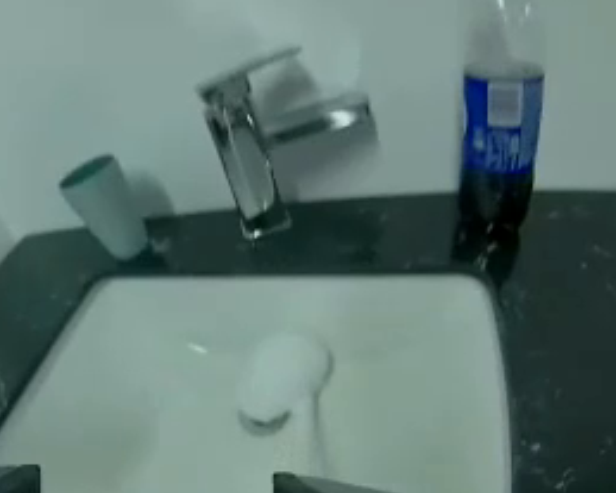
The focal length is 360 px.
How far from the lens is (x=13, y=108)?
0.404m

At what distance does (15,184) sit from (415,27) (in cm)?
63.8

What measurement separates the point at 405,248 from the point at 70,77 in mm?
455

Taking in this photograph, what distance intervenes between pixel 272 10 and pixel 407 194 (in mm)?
248

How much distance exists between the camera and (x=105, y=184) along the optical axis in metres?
0.383

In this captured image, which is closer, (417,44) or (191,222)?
(417,44)

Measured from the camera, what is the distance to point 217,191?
48.6 cm

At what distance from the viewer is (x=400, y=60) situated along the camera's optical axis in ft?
1.182

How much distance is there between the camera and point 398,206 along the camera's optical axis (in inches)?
17.34

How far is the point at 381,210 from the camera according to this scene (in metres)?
0.440

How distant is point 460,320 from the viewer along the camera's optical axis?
0.329 m

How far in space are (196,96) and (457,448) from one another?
42.5 cm

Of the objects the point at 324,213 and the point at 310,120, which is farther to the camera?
the point at 324,213

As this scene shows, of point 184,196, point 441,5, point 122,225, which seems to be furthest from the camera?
point 184,196

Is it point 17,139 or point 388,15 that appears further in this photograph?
point 17,139

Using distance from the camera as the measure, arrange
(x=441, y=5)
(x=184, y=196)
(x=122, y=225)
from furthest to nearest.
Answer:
(x=184, y=196)
(x=122, y=225)
(x=441, y=5)

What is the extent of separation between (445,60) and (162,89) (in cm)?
30.4

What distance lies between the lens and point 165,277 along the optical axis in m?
0.409

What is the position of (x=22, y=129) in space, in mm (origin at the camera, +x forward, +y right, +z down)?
(428, -418, -201)

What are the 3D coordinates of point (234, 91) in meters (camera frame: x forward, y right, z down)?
(0.342, -0.064, -0.152)

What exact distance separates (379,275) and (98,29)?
412 mm

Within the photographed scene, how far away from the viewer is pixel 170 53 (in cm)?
36.6

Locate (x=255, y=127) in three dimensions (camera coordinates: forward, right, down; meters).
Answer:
(0.362, -0.048, -0.120)
